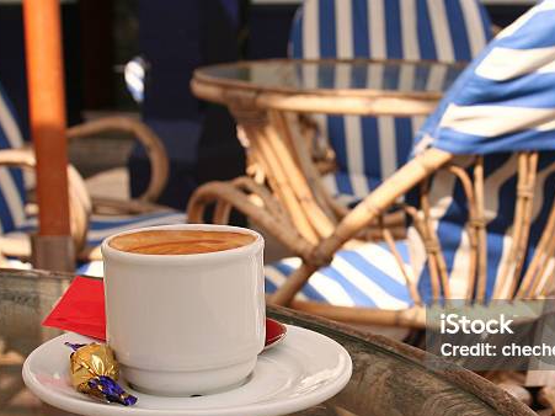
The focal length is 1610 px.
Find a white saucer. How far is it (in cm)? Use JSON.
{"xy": [245, 403], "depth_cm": 68.8}
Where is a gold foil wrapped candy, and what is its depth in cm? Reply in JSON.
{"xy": [97, 373], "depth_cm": 68.5}
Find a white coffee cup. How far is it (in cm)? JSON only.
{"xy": [186, 315], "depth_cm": 67.1}
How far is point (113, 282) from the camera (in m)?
0.679
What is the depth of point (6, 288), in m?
0.963
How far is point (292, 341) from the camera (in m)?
0.762
